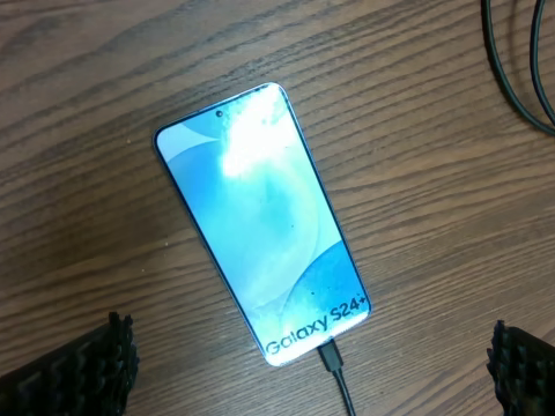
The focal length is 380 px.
by how far is the phone seen at (235,154) above or below the gripper axis in the wrist cam image
Answer in a sentence.
Move 0.009 m up.

How much lateral travel brings the tool tip in line with the phone seen at (235,154)? Tell me briefly.
Approximately 0.043 m to the left.

Would a 0.2 m advance of the TCP along its approach vector fall short of the phone seen at (235,154)?
No

